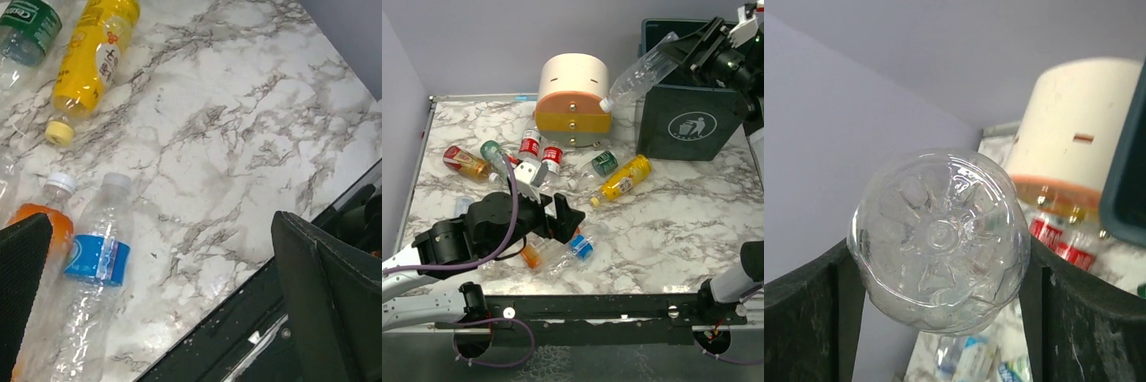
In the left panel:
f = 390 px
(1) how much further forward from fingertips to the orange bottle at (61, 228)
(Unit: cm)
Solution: 11.8 centimeters forward.
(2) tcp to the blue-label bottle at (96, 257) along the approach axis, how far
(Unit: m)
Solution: 0.095 meters ahead.
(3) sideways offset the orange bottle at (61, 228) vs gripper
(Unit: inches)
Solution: About 4.1 inches left, I think.
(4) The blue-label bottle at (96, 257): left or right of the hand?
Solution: From what I can see, left.
